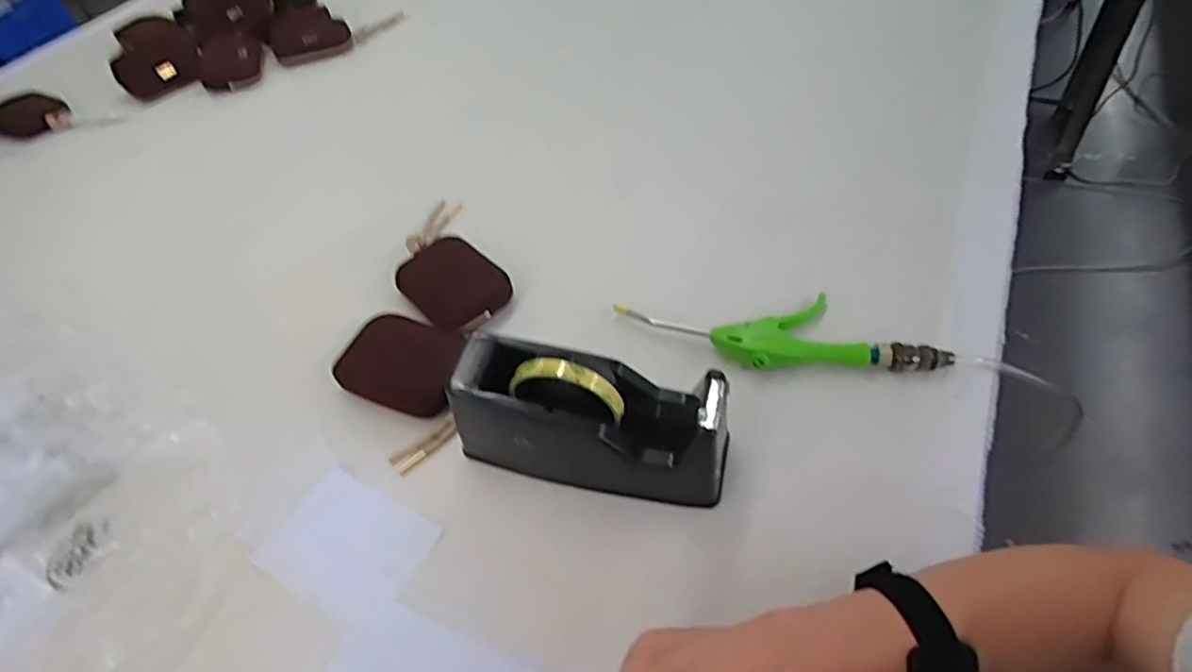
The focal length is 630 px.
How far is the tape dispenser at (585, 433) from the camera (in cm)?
47.0
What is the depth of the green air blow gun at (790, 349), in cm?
55.2
